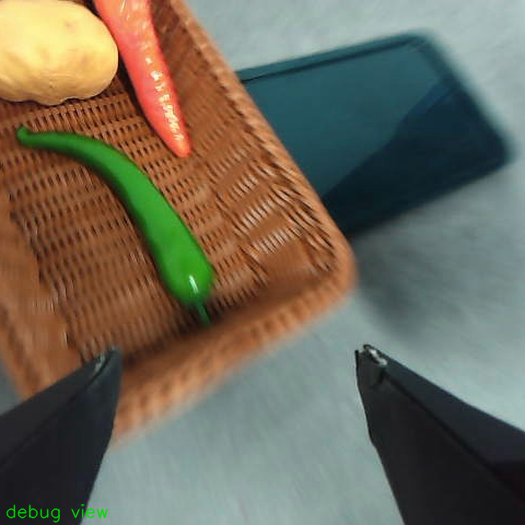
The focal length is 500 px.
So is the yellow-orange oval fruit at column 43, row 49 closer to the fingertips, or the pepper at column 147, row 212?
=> pepper
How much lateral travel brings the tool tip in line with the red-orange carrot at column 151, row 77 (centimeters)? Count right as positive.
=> -6.2
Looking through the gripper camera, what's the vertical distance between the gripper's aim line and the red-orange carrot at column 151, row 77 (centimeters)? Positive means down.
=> -7.2
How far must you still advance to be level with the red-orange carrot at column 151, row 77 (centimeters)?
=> 25.2
